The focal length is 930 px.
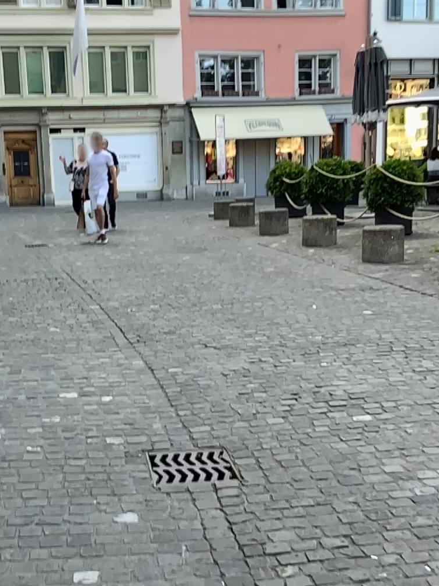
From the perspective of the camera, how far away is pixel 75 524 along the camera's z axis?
337 centimetres

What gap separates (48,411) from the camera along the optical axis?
489 cm

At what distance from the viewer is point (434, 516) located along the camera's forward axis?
11.1ft

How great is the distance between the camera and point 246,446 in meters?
4.30

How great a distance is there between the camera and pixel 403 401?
16.1 feet

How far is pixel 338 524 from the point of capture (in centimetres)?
335
